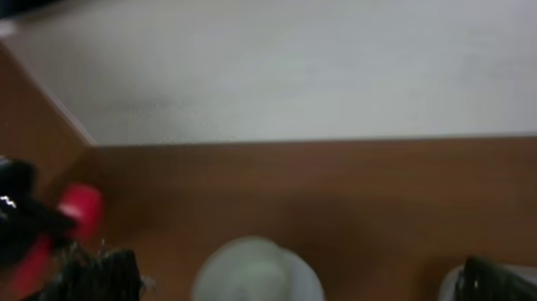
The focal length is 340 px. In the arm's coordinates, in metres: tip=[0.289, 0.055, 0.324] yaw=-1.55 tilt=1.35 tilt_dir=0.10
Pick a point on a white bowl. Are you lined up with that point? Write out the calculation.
White bowl: pixel (240, 292)
Going straight down, the gripper lands: below the picture
Gap right in the picture ≈ -0.179 m
Gap up in the picture ≈ 0.168 m
Picture right, in the arm's axes = (cos(yaw), sin(yaw)) = (cos(-1.55), sin(-1.55)) = (0.021, -1.000)
Picture up, in the arm's axes = (-sin(yaw), cos(yaw)) = (1.000, 0.021)
Move = gap right * picture right + gap up * picture up = -0.179 * (0.021, -1.000) + 0.168 * (1.000, 0.021) = (0.164, 0.183) m
Target = tip + move = (0.289, 0.055) + (0.164, 0.183) = (0.453, 0.238) m
Length of the move = sqrt(0.164^2 + 0.183^2) = 0.246 m
Lined up (within 0.02 m)? 0.246 >= 0.02, so no
